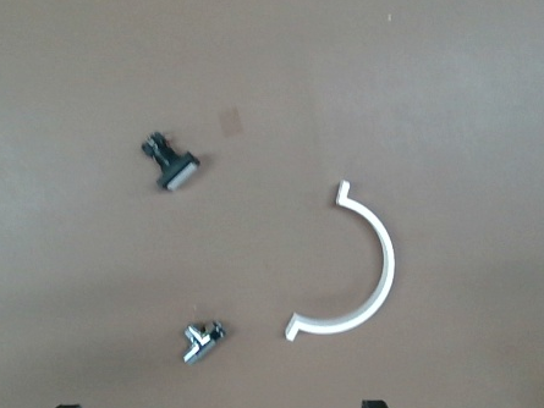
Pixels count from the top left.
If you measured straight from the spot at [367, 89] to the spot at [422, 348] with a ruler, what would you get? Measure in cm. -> Roughly 31.4 cm in a straight line.
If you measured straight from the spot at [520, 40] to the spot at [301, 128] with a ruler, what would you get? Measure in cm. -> Roughly 26.6 cm in a straight line.
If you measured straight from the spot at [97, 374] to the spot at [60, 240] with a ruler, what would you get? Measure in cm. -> Roughly 17.1 cm in a straight line.
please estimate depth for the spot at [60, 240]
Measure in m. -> Looks like 0.557 m.
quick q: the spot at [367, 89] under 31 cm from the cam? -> no
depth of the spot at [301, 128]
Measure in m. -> About 0.557 m.
